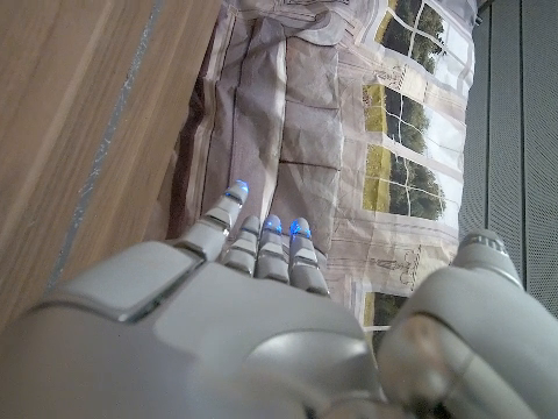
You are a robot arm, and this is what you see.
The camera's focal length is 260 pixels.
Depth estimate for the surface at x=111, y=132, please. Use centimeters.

31.9 cm.

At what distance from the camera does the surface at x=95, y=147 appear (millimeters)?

Its depth is about 296 mm.

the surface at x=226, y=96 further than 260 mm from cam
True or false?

true

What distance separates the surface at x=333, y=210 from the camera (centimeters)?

The depth is 60.0 cm.

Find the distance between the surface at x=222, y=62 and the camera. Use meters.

About 0.671 m from the camera.

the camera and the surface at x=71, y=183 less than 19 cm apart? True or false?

false

